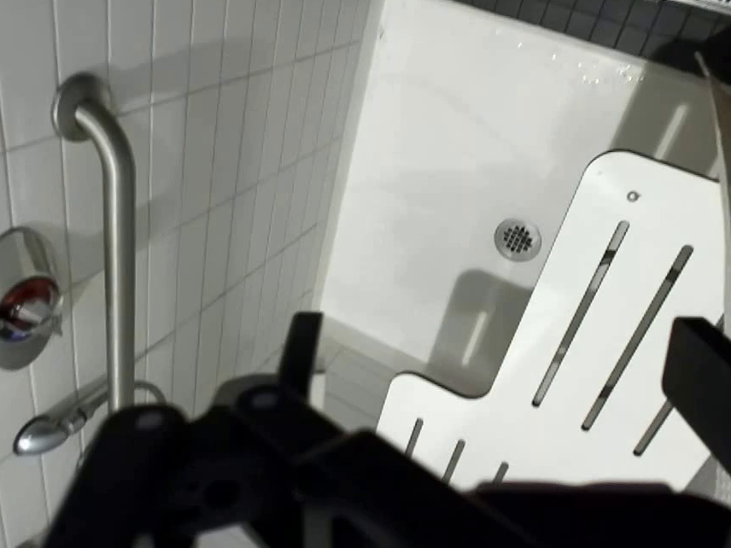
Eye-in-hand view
checking depth order, the spot at (90,187) or the spot at (628,405) nearer the camera?
the spot at (90,187)
Given the spot at (666,98) and the white slatted seat at (614,319), return the one closer to the camera.
the white slatted seat at (614,319)
Give me the difference in range between the spot at (159,346) and the spot at (146,227), the first being farther. Say it as you would aloud.
seventeen centimetres
Report the depth value at the spot at (232,356). Say it as you would aloud.
one hundred forty centimetres
Depth estimate for the spot at (652,49), please. Say it as you would aloud.
one hundred twenty-three centimetres
